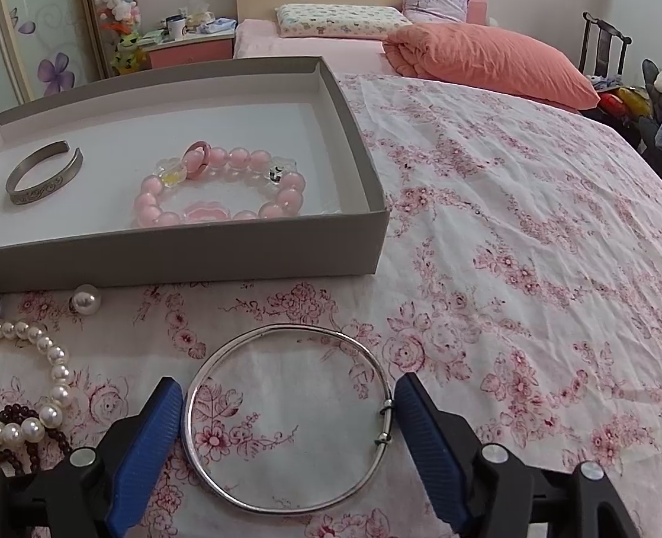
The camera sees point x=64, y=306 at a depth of 0.134 m.
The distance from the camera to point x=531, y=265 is 0.172 m.
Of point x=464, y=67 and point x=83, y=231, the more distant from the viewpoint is point x=464, y=67.
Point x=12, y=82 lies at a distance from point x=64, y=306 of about 1.611 m.
